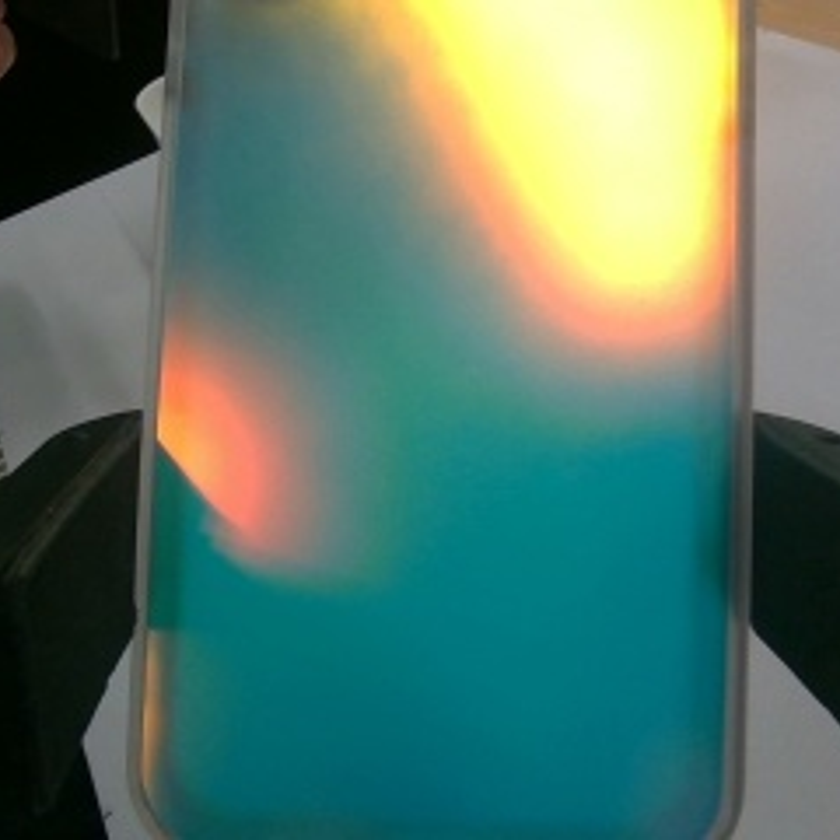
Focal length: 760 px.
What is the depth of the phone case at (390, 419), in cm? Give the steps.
True size ≈ 6.3 cm
Opposite edges: (157, 418), (745, 421)
Size in pixels = sqrt((745 - 157)^2 + (421 - 418)^2) = 588 px
Distance from the camera = focal length * true size / size in pixels = 760 * 6.3 / 588 = 8.1 cm
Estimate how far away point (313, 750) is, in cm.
8.0
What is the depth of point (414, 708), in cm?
8.0
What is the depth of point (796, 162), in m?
0.377
